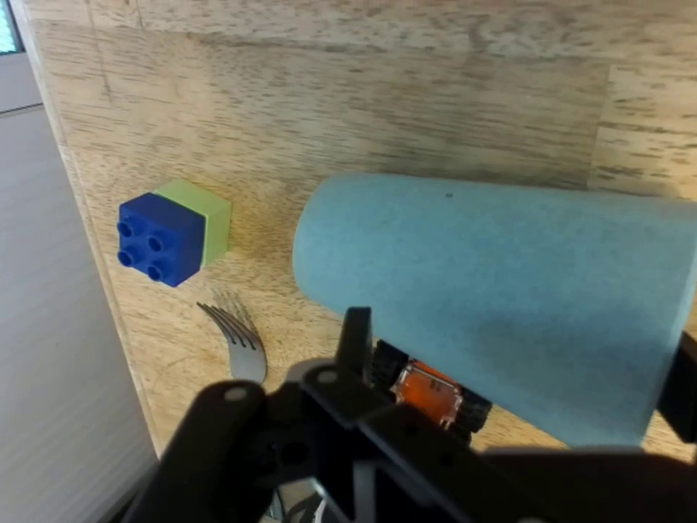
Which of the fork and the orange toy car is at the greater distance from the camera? fork
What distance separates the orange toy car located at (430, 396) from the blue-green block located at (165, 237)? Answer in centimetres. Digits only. 13.4
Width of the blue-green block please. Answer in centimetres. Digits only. 5.3
